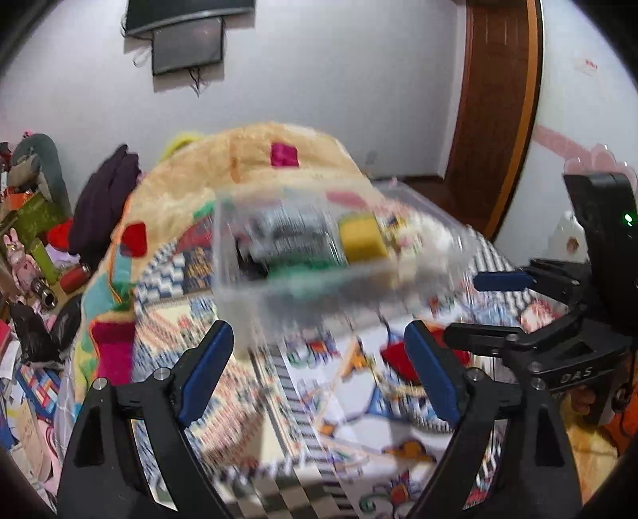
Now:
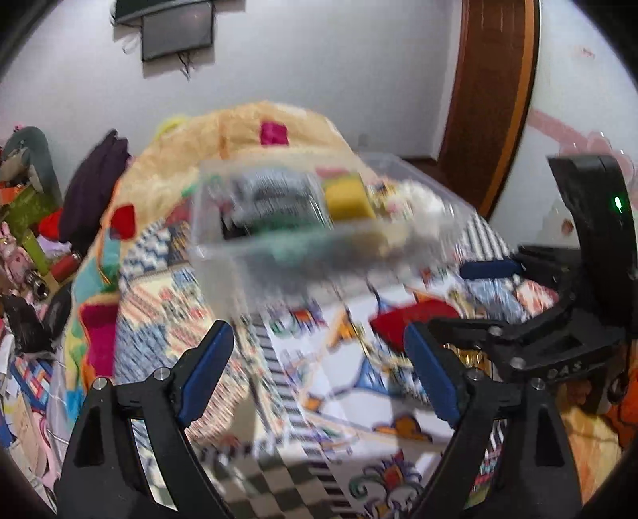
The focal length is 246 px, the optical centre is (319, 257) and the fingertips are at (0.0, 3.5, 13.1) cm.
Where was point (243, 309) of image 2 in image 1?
[260, 340]
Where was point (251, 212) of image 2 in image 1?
[270, 250]
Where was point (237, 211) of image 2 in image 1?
[254, 247]
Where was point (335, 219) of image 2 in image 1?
[350, 258]
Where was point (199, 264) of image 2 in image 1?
[221, 303]
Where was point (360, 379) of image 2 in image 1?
[371, 406]
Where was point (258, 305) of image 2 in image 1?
[277, 338]
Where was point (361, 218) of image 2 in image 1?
[376, 258]
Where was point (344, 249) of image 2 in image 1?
[357, 283]
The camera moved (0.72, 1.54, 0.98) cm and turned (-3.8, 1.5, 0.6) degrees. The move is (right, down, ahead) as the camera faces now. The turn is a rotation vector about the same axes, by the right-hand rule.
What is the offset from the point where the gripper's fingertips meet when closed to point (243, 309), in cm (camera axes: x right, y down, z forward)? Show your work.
In image 1: (260, 340)
Lens distortion: too large to triangulate
Estimated depth ≈ 17.7 cm
Right of the camera ≈ -5.8 cm
Down from the camera ≈ 3.9 cm
From the fingertips = (right, down, depth) − fingertips = (-5.8, 3.9, 17.7) − (0.0, 3.5, 13.1) = (-5.8, 0.4, 4.6) cm
Is that point where the fingertips would close? no
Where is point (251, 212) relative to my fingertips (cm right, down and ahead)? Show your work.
In image 1: (270, 250)
Lens distortion: small
Corrected for the turn = (270, 250) rotated by (3.8, -1.5, -0.6) degrees = (263, 234)
Shift in y = 234 − 212 = 22 px
Pixels from centre = 234 − 257 = -23 px
Depth = (focal length × move down − pixels from centre × move ahead) ÷ shift = (246 × 1.54 − (-23) × 0.98) ÷ 22 = (378.84 − (-22.54)) ÷ 22 = 401.38 ÷ 22 = 18.2 cm
Right of the camera ≈ -5.3 cm
Down from the camera ≈ -3.5 cm
From the fingertips = (right, down, depth) − fingertips = (-5.3, -3.5, 18.2) − (0.0, 3.5, 13.1) = (-5.3, -7.0, 5.1) cm
Is that point where the fingertips would close? no
